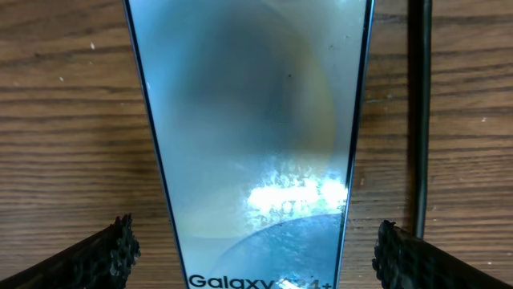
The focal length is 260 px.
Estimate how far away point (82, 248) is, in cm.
7.2
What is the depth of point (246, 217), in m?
0.110
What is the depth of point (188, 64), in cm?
8.6
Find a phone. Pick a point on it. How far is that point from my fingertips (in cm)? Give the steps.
Where the fingertips would meet: at (254, 237), depth ≈ 9.5 cm
Phone: at (252, 64), depth ≈ 8.4 cm
Ahead = object depth - fingertip depth = 8.4 - 9.5 = -1.1 cm
Right of the fingertips ≈ -0.1 cm
Down from the fingertips ≈ -6.0 cm
Distance = sqrt(ahead^2 + right^2 + down^2) = sqrt((-1.1)^2 + (-0.1)^2 + (-6.0)^2) = 6.1 cm
